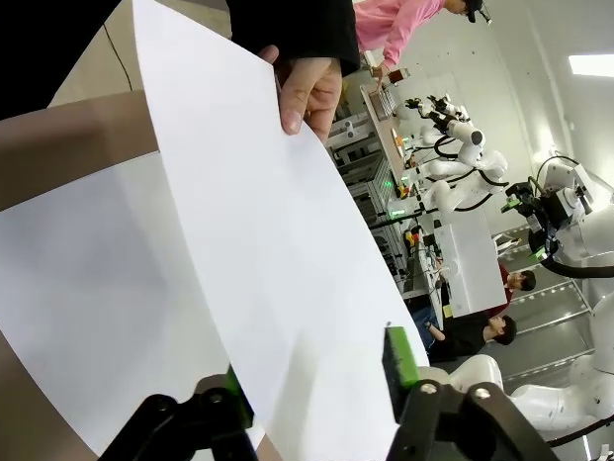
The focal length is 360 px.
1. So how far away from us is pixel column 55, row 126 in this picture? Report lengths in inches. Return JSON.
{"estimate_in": 8.5}
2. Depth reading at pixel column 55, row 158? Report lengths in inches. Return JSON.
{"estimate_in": 8.4}
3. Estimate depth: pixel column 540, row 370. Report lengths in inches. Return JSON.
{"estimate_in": 116.8}
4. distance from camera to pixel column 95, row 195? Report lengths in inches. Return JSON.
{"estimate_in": 9.5}
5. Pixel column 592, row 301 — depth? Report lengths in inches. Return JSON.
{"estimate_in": 128.9}
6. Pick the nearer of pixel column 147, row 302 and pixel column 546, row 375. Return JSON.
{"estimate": "pixel column 147, row 302"}
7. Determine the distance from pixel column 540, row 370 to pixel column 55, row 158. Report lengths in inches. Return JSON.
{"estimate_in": 160.9}
